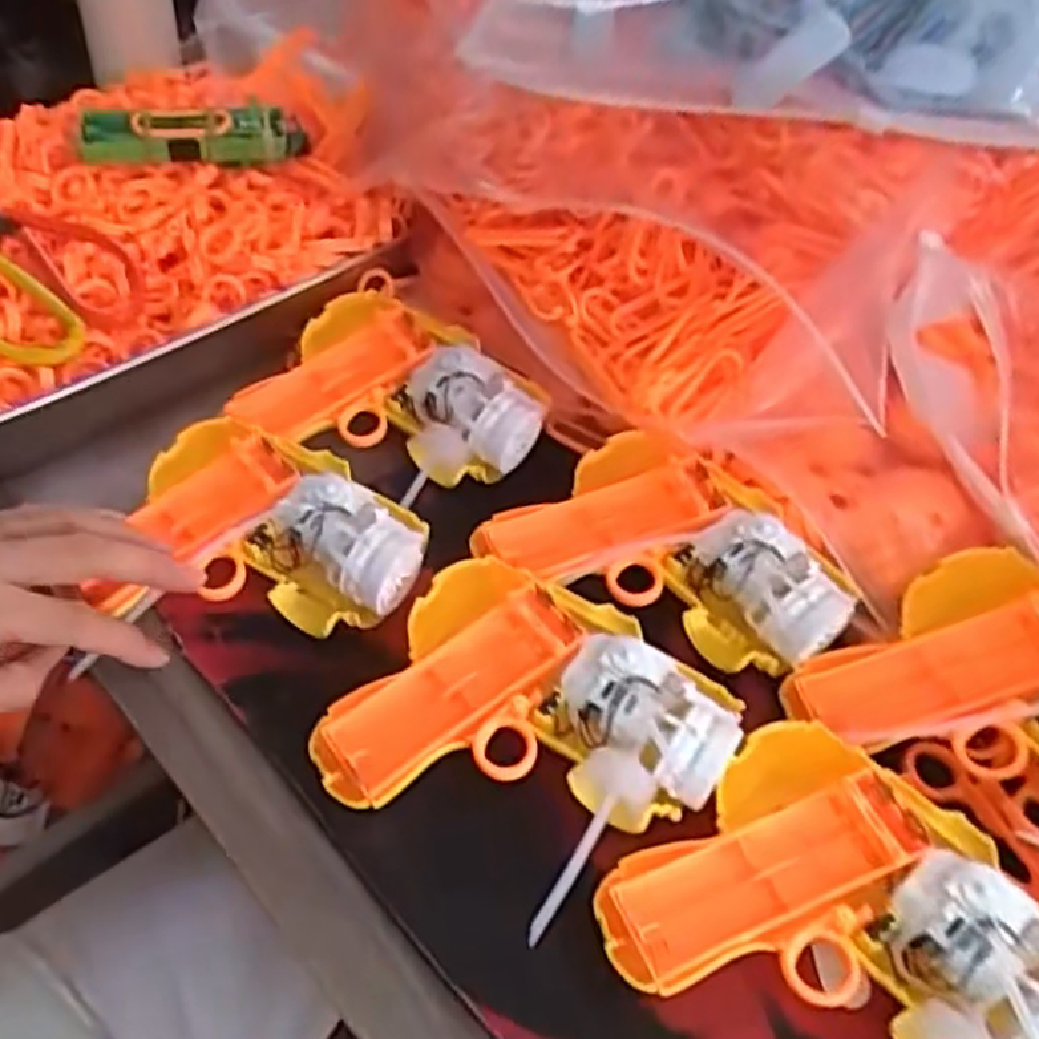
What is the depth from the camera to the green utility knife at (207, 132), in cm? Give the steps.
Edge pixels: (76, 142), (307, 134)
Real size parallel to the image plane ≈ 12.9 cm
Size in pixels = sqrt((307 - 76)^2 + (142 - 134)^2) = 231 px
Focal length ≈ 950 px
Distance = focal length * real size / size in pixels = 950 * 12.9 / 231 = 53.1 cm
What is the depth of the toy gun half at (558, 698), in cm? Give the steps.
Edge pixels: (417, 599), (696, 810)
Real size parallel to the image plane ≈ 13.6 cm
Size in pixels = sqrt((696 - 417)^2 + (810 - 599)^2) = 350 px
Distance = focal length * real size / size in pixels = 950 * 13.6 / 350 = 36.9 cm
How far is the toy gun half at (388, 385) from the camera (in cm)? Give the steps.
Edge pixels: (306, 328), (518, 466)
Real size parallel to the image plane ≈ 13.1 cm
Size in pixels = sqrt((518 - 306)^2 + (466 - 328)^2) = 253 px
Distance = focal length * real size / size in pixels = 950 * 13.1 / 253 = 49.2 cm
